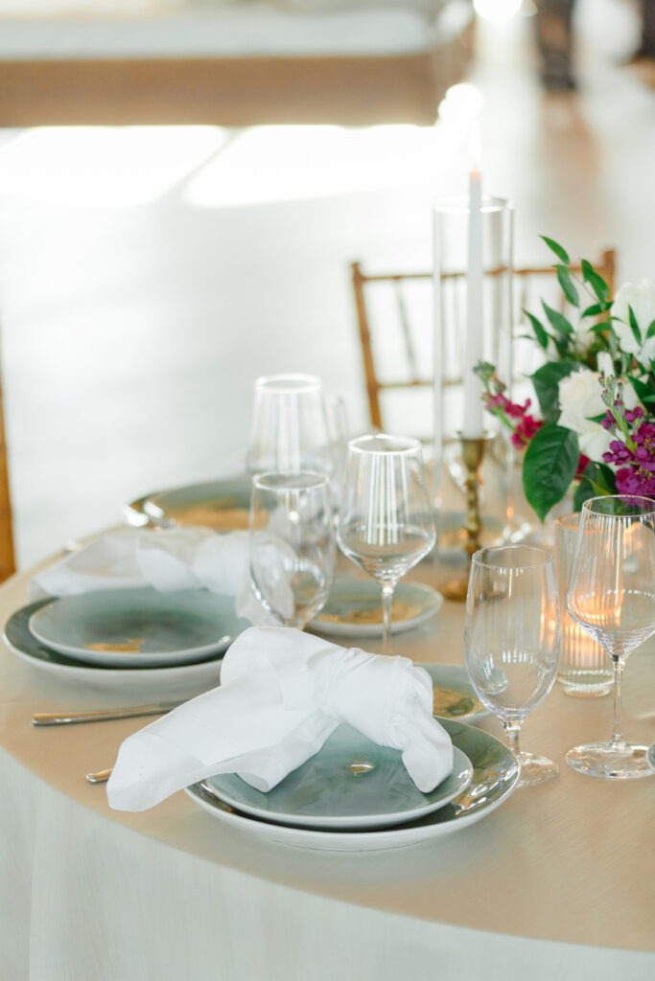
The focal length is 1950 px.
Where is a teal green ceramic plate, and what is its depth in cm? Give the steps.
Pixel: (416, 831)
Opposite edges: (213, 816), (517, 778)
Size in pixels = √((517 − 213)² + (816 − 778)²) = 306 px
True size ≈ 24.1 cm
Depth = focal length × true size / size in pixels = 1950 × 24.1 / 306 = 153.6 cm
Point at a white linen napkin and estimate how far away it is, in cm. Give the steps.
Pixel: (284, 718)
Opposite edges: (119, 750), (432, 689)
Size in pixels = √((432 − 119)² + (750 − 689)²) = 319 px
True size ≈ 25.7 cm
Depth = focal length × true size / size in pixels = 1950 × 25.7 / 319 = 157.1 cm
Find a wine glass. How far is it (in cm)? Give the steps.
Pixel: (514, 640)
Opposite edges: (505, 545), (524, 785)
Size in pixels = √((524 − 505)² + (785 − 545)²) = 241 px
True size ≈ 19.5 cm
Depth = focal length × true size / size in pixels = 1950 × 19.5 / 241 = 157.8 cm
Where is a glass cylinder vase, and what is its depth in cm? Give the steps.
Pixel: (472, 343)
Opposite edges: (472, 193), (483, 540)
Size in pixels = √((483 − 472)² + (540 − 193)²) = 347 px
True size ≈ 38.9 cm
Depth = focal length × true size / size in pixels = 1950 × 38.9 / 347 = 218.6 cm
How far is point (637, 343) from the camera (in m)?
1.847
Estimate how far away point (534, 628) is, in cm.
157.3
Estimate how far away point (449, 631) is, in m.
2.013
